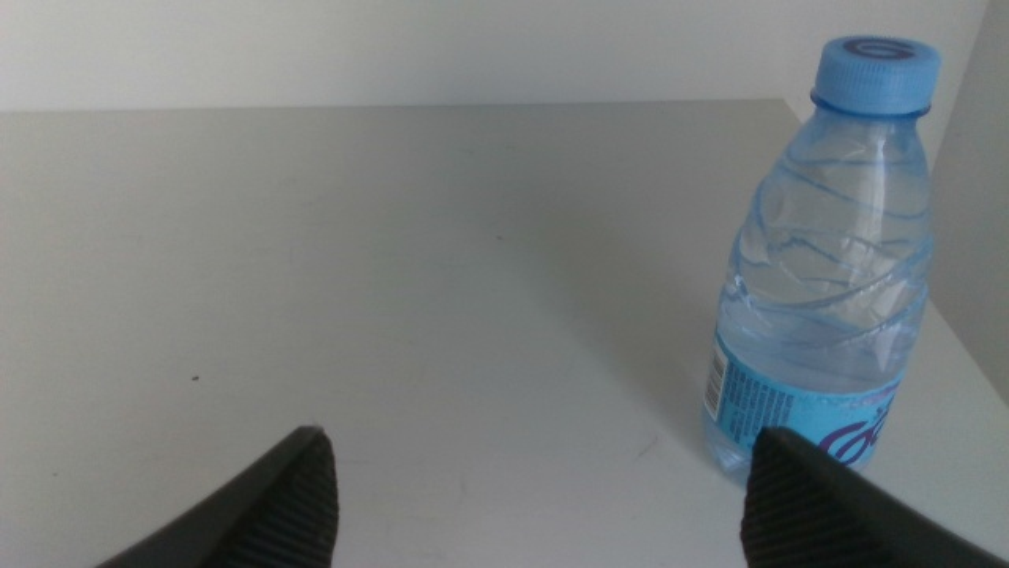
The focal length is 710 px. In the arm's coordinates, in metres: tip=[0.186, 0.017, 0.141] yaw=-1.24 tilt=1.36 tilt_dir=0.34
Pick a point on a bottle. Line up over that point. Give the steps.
Bottle: pixel (825, 291)
Spot straight below the gripper: below the picture
Offset right in the picture ≈ 0.091 m
Offset up in the picture ≈ 0.103 m
Picture right, in the arm's axes = (cos(yaw), sin(yaw)) = (cos(-1.24), sin(-1.24)) = (0.325, -0.946)
Picture up, in the arm's axes = (-sin(yaw), cos(yaw)) = (0.946, 0.325)
Move = offset right × picture right + offset up × picture up = 0.091 × (0.325, -0.946) + 0.103 × (0.946, 0.325) = (0.127, -0.053) m
Goal = tip + move = (0.186, 0.017) + (0.127, -0.053) = (0.313, -0.036) m
Length of the move = √(0.127² + (-0.053)²) = 0.138 m
Lined up before moving (within 0.02 m)? 0.138 ≥ 0.02, so no
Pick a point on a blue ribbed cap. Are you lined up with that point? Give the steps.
Blue ribbed cap: pixel (877, 73)
Spot straight below the gripper: below the picture
Offset right in the picture ≈ 0.094 m
Offset up in the picture ≈ 0.110 m
Picture right, in the arm's axes = (cos(yaw), sin(yaw)) = (cos(-1.24), sin(-1.24)) = (0.325, -0.946)
Picture up, in the arm's axes = (-sin(yaw), cos(yaw)) = (0.946, 0.325)
Move = offset right × picture right + offset up × picture up = 0.094 × (0.325, -0.946) + 0.110 × (0.946, 0.325) = (0.135, -0.053) m
Goal = tip + move = (0.186, 0.017) + (0.135, -0.053) = (0.321, -0.036) m
Length of the move = √(0.135² + (-0.053)²) = 0.145 m
Lined up (within 0.02 m)? 0.145 ≥ 0.02, so no
